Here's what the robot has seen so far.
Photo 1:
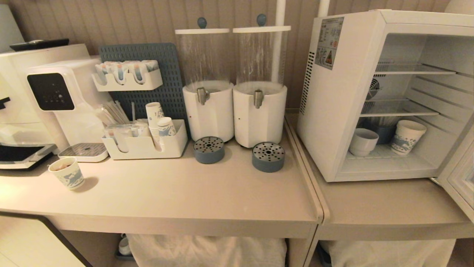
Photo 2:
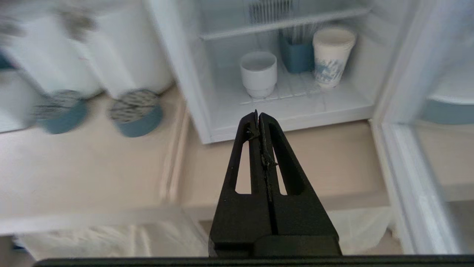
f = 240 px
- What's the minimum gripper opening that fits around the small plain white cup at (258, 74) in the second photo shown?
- 2.7 in
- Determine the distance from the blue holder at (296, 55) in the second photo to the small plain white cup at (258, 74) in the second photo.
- 4.2 in
